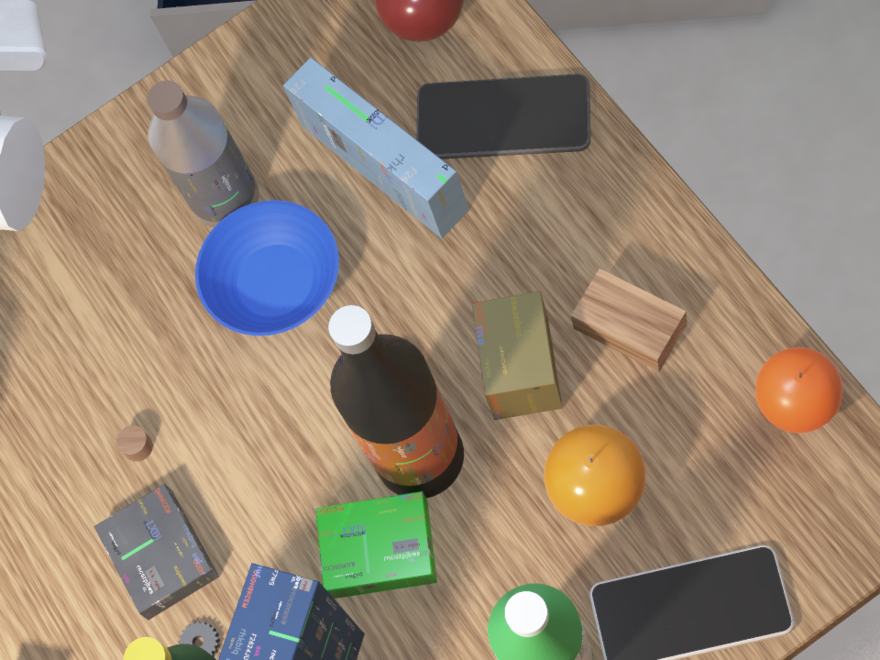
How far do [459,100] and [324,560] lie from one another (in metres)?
0.439

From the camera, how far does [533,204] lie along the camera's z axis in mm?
1656

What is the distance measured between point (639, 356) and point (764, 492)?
15.3cm

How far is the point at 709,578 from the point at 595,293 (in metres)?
0.256

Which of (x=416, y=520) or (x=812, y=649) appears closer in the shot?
(x=416, y=520)

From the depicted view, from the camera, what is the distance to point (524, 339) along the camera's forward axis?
1.542 metres

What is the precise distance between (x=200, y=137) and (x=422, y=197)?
7.55 inches

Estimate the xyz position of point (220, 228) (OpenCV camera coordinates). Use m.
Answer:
(-0.193, -0.089, 1.659)

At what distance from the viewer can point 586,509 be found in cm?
148.7

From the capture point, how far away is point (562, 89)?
168.4 cm

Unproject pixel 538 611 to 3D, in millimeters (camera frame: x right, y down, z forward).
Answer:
(70, 200, 1337)

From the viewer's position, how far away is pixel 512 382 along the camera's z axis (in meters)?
1.530

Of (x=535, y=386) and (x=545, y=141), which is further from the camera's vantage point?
(x=545, y=141)

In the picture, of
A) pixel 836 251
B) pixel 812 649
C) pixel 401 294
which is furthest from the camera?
pixel 836 251

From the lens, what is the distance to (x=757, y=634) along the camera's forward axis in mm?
1482

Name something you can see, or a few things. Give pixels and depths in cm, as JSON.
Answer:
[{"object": "bowl", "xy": [267, 268], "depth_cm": 166.8}, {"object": "phone", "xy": [693, 607], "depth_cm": 149.7}]

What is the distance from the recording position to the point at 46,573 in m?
1.599

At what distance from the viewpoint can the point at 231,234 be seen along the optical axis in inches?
65.63
